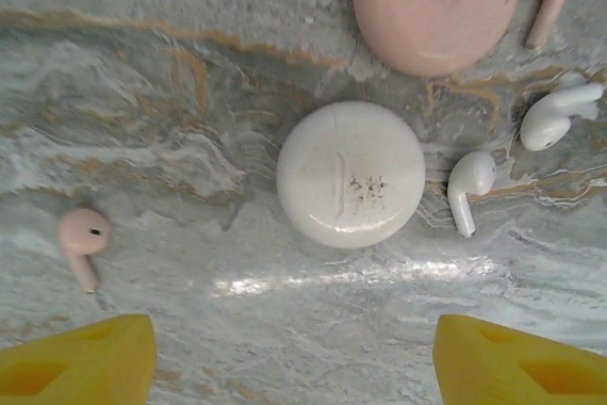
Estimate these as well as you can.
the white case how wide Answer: Best guess: 1.9 inches.
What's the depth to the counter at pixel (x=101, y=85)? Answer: About 5.4 inches.
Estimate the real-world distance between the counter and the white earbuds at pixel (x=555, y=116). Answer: approx 6.1 inches
